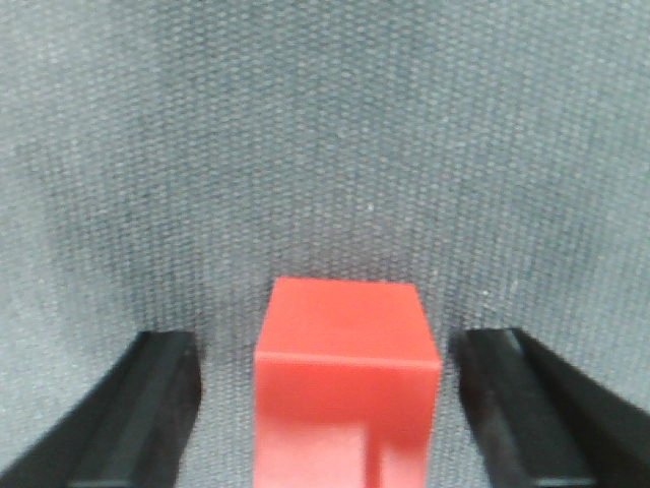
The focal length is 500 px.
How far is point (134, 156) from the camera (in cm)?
10.8
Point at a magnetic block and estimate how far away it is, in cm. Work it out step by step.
Pixel: (348, 360)
Opposite edges: (255, 382), (436, 384)
Size in the image = sqrt((436 - 255)^2 + (384 - 382)^2) = 181 px
Actual size: about 3.1 cm
Depth = focal length * actual size / size in the image = 500 * 3.1 / 181 = 8.6 cm
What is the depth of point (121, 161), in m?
0.108
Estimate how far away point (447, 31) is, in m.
0.099
